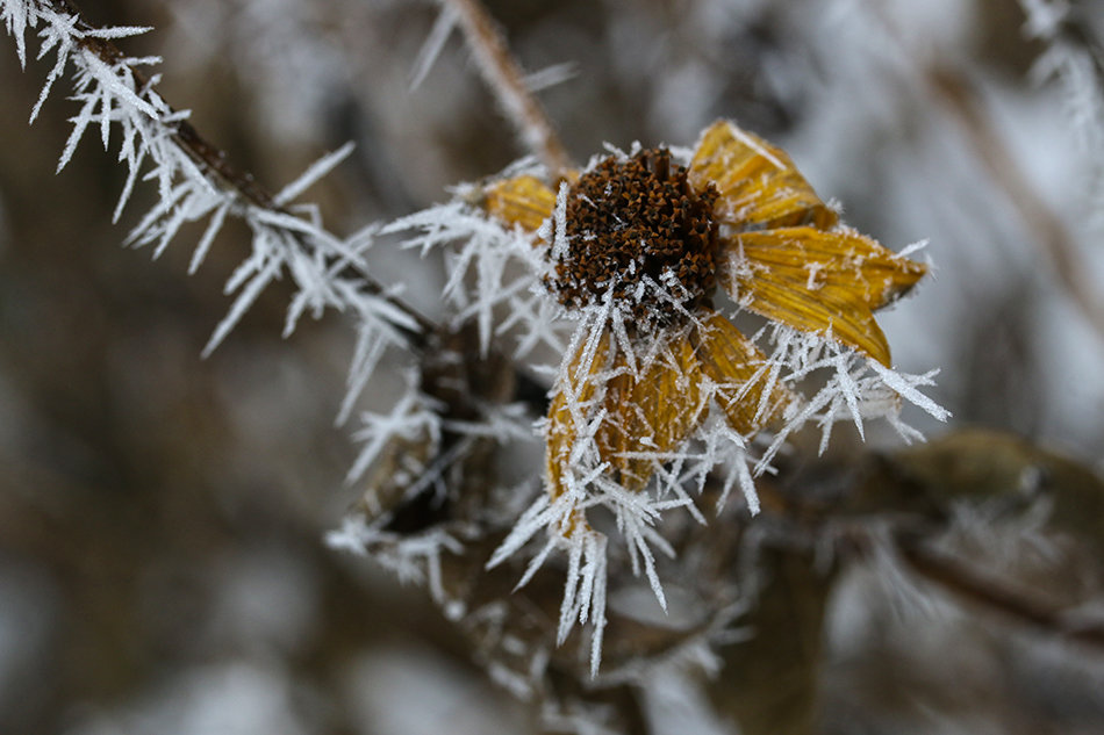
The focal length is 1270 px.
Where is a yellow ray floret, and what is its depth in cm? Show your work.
Position in the image: (831, 260)
Endpoints: (729, 244), (919, 279)
Size in the image = sqrt((919 - 729)^2 + (279 - 244)^2) = 193 px
Actual size ≈ 1.4 cm
Depth = focal length * actual size / size in the image = 1270 * 1.4 / 193 = 9.2 cm
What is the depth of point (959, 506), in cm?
12.9
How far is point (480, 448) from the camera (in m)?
0.12
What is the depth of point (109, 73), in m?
0.09
